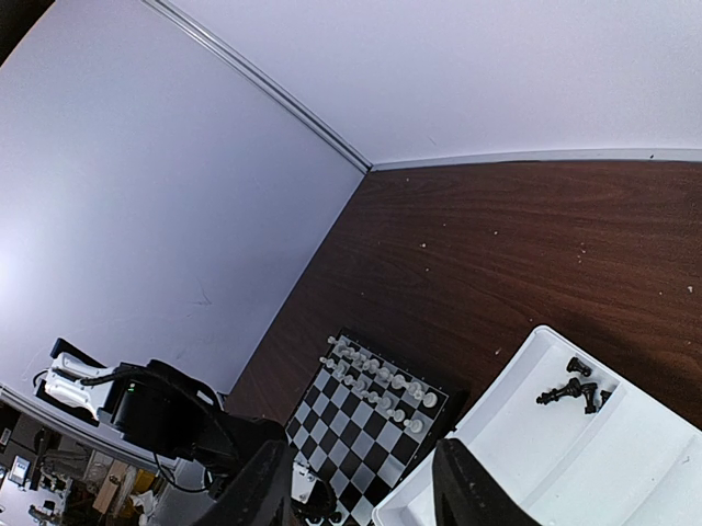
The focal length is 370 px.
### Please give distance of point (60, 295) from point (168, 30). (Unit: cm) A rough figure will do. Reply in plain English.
Point (168, 30) lies at a distance from point (60, 295) of about 67 cm.

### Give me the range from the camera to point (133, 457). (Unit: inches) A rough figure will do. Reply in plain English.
In this image, the depth of point (133, 457) is roughly 31 in.

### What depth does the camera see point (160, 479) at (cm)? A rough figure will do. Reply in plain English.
The depth of point (160, 479) is 87 cm.

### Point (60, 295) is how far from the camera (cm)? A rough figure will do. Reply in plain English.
The distance from the camera to point (60, 295) is 67 cm.

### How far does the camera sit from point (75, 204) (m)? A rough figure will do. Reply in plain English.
The distance from the camera to point (75, 204) is 0.66 m.

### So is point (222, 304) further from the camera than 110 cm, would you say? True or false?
false

